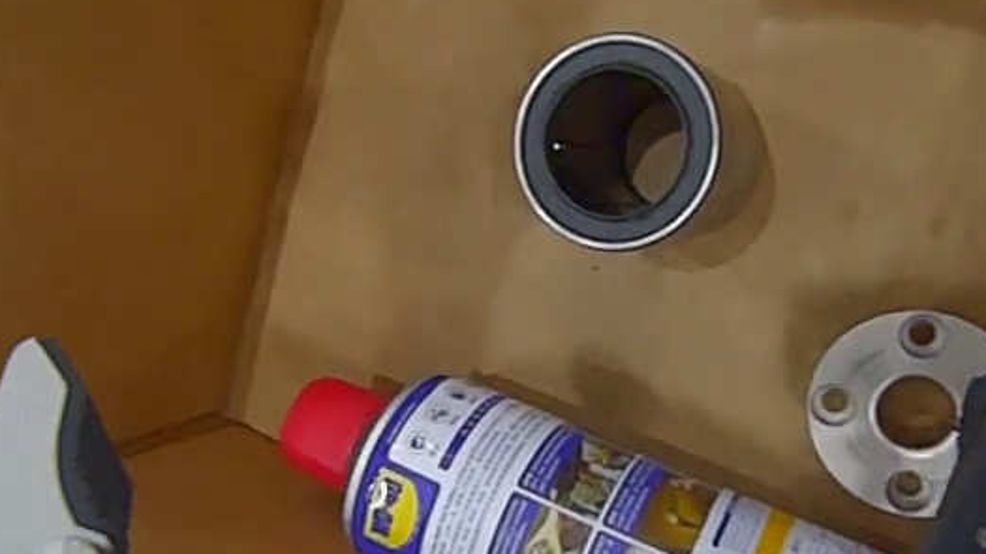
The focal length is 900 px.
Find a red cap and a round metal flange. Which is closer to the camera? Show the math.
Red cap: at (331, 430), depth: about 27.9 cm
Round metal flange: at (878, 412), depth: about 24.6 cm
Comparison: 24.6 < 27.9
Closer: round metal flange
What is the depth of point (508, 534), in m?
0.241
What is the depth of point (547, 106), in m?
0.219
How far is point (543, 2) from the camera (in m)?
0.287
